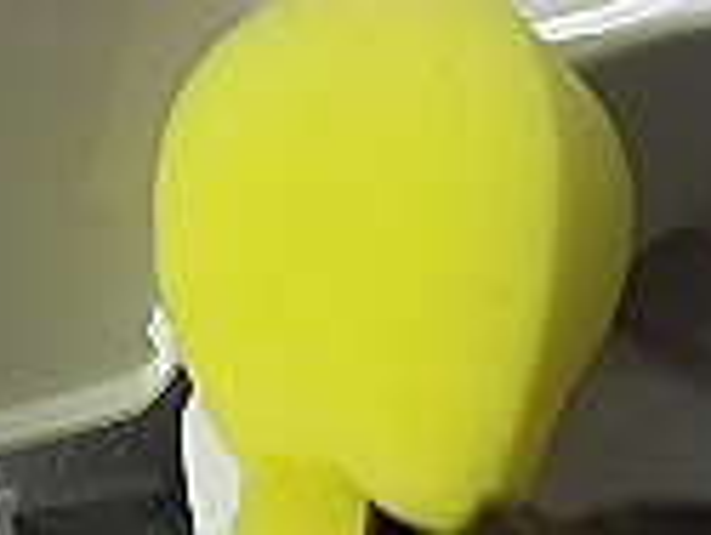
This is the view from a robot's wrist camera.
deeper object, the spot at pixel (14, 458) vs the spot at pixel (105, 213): the spot at pixel (14, 458)
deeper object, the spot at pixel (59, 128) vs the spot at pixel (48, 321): the spot at pixel (48, 321)
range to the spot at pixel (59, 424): 9.6 in
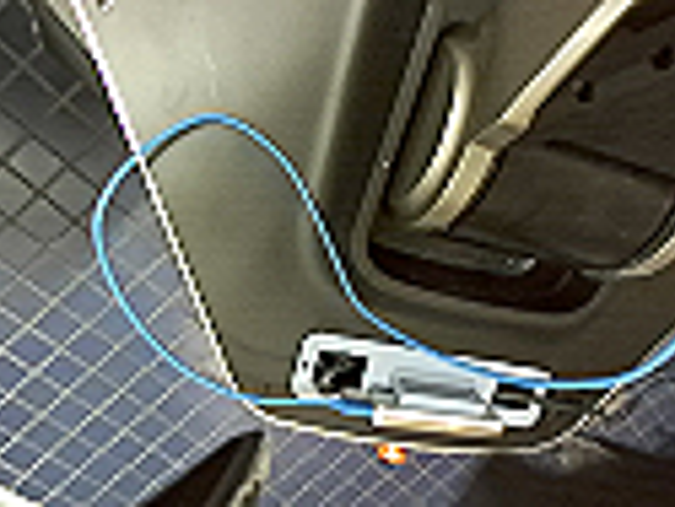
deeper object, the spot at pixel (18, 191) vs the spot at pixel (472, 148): the spot at pixel (18, 191)
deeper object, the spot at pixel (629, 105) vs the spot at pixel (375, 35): the spot at pixel (375, 35)
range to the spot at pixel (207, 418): 29.0 in
